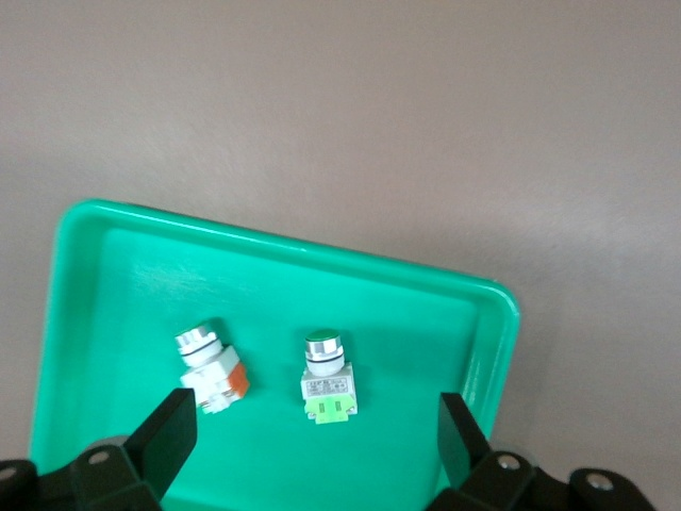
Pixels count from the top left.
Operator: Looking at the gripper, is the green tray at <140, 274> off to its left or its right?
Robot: left
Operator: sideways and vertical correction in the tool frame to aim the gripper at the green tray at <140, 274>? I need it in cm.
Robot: left 14.7; up 3.8
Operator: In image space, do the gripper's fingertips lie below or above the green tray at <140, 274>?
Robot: below
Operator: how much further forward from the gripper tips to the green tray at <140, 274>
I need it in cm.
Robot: 15.6
